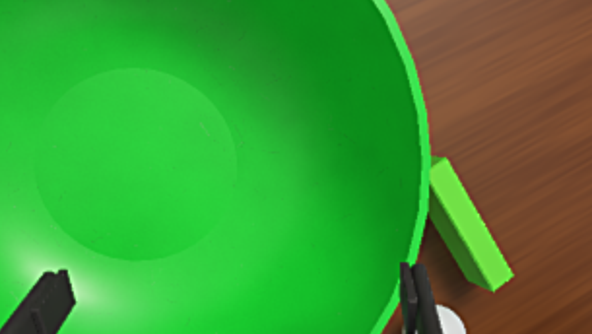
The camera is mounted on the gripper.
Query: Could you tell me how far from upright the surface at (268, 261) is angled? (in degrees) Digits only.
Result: 53
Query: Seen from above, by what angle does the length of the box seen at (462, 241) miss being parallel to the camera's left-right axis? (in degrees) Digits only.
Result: 57
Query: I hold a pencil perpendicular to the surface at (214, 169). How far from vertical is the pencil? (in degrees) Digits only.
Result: 0
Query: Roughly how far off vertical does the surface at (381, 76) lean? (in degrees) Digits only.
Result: 16
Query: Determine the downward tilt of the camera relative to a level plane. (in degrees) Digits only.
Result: 78
